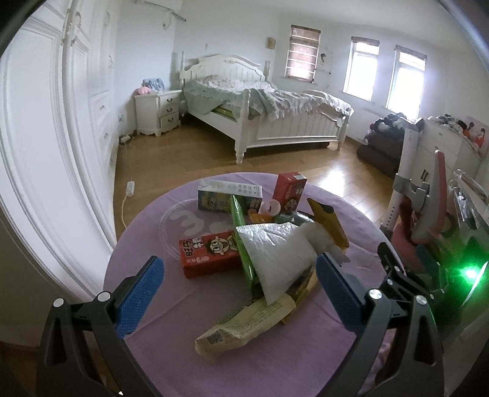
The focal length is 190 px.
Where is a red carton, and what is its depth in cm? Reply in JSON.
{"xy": [209, 251], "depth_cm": 23.6}
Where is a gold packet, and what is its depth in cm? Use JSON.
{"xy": [329, 222], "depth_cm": 25.6}
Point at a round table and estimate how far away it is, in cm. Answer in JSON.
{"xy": [146, 351], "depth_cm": 15.1}
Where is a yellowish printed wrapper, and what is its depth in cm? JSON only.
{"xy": [244, 327], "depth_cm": 16.5}
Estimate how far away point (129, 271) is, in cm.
23.1
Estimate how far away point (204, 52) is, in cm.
247.7
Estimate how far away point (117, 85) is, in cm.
166.4
